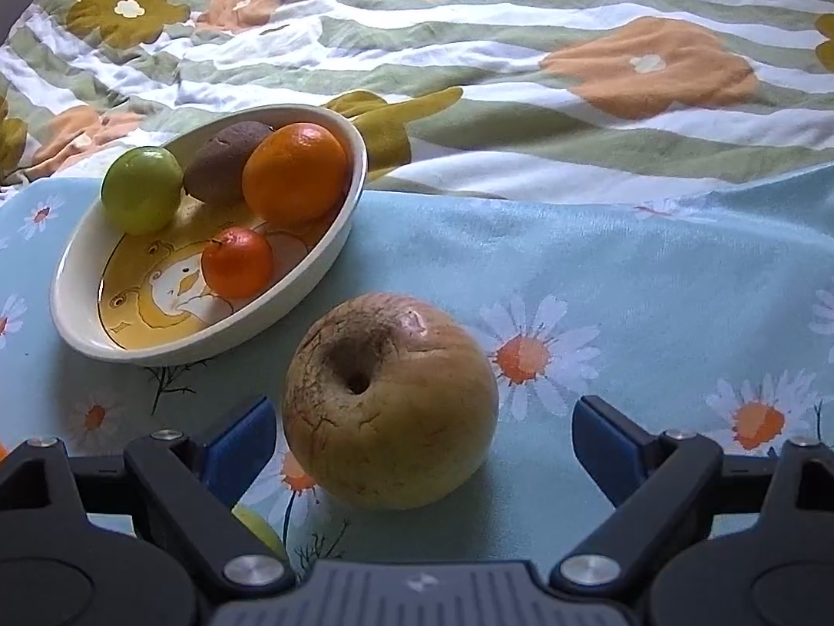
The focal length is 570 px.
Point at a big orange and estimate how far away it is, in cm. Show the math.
Location: (296, 176)
Edges: (258, 214), (335, 137)
Span in the image = √((335 − 258)² + (214 − 137)²) = 109 px
Actual span ≈ 5.6 cm
Depth = focal length × actual span / span in the image = 570 × 5.6 / 109 = 29.3 cm
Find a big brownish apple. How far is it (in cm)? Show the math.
Location: (389, 412)
Edges: (285, 390), (497, 414)
Span in the image = √((497 − 285)² + (414 − 390)²) = 213 px
Actual span ≈ 5.9 cm
Depth = focal length × actual span / span in the image = 570 × 5.9 / 213 = 15.8 cm
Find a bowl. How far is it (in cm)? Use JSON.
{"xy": [134, 286], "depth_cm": 30.4}
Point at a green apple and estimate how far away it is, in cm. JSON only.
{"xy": [142, 186], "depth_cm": 30.5}
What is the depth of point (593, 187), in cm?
54.0
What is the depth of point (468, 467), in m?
0.158
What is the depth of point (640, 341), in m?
0.216
